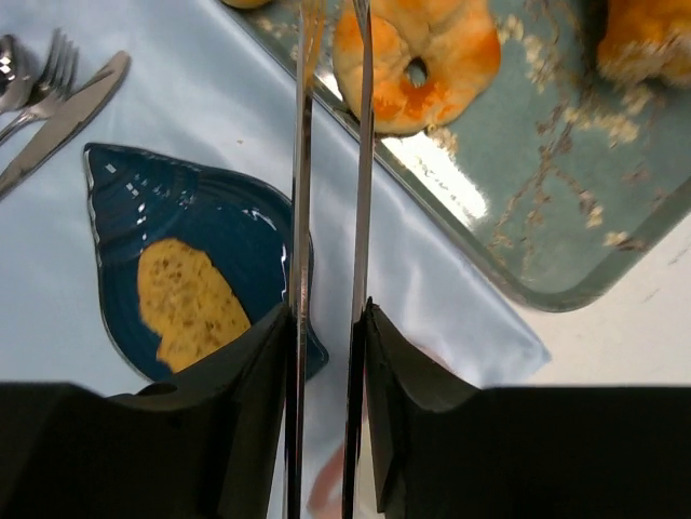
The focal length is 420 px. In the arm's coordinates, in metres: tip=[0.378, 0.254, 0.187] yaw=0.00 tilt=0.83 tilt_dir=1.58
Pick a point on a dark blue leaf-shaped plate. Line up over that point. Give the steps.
Dark blue leaf-shaped plate: pixel (149, 197)
Going straight down, the gripper lands at: (340, 275)
Error right in the picture ≈ -0.129 m
Error up in the picture ≈ 0.054 m
Picture right, in the arm's axes = (cos(yaw), sin(yaw)) = (cos(0.00), sin(0.00)) = (1.000, 0.000)
Picture up, in the arm's axes = (-sin(yaw), cos(yaw)) = (0.000, 1.000)
Move = error right × picture right + error up × picture up = -0.129 × (1.000, 0.000) + 0.054 × (0.000, 1.000) = (-0.129, 0.054) m
Target = tip + move = (0.378, 0.254) + (-0.129, 0.054) = (0.249, 0.308) m
Distance to move = √((-0.129)² + 0.054²) = 0.140 m
Lined up already (within 0.02 m)? 0.140 ≥ 0.02, so no
